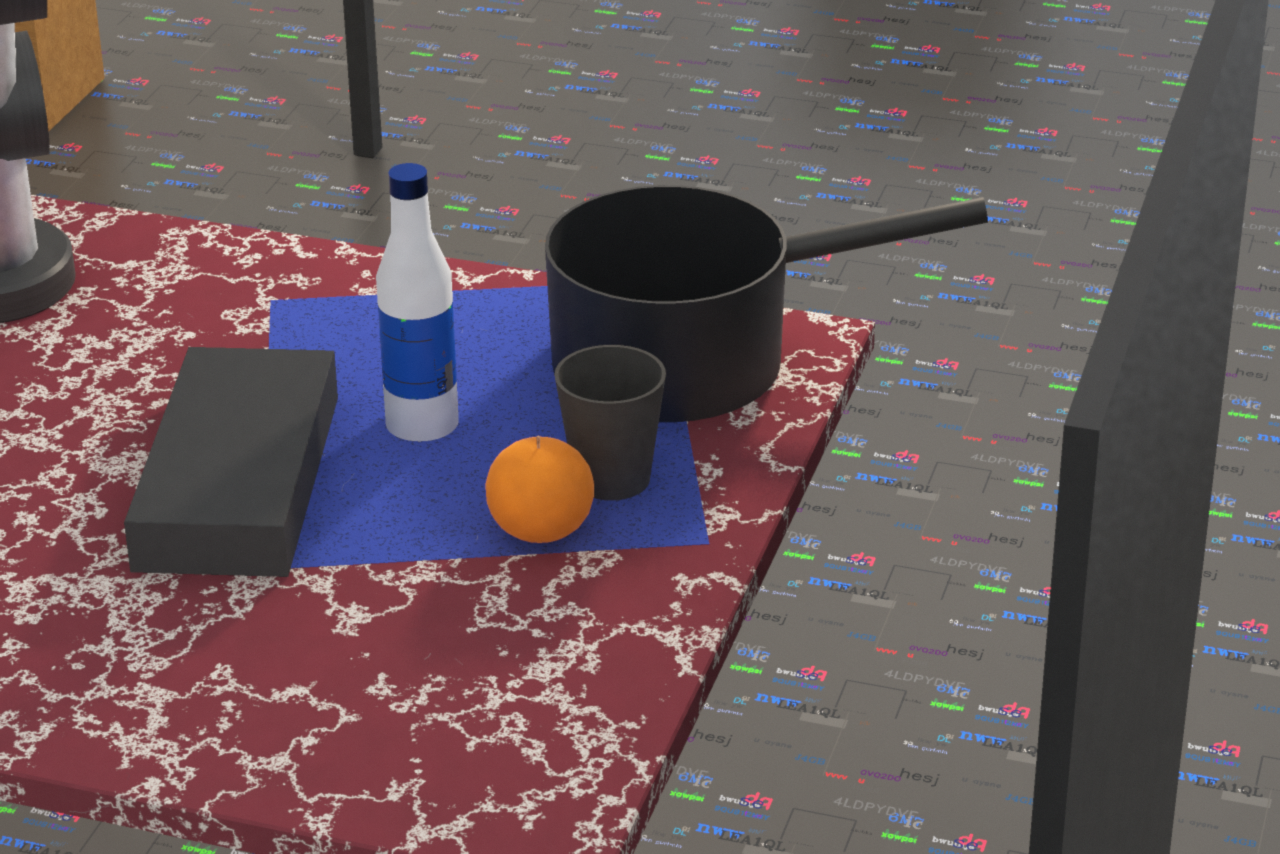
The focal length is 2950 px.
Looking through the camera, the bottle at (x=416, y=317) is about 2.34 meters away.
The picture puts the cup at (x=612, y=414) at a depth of 2.27 meters.
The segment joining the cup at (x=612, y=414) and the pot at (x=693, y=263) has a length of 0.32 meters.
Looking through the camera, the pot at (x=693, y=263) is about 2.56 meters away.
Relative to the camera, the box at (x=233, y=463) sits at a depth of 2.29 meters.
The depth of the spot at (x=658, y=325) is 2.37 meters.
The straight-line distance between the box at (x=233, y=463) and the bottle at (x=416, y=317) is 0.19 meters.
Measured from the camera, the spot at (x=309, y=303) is 2.59 meters away.
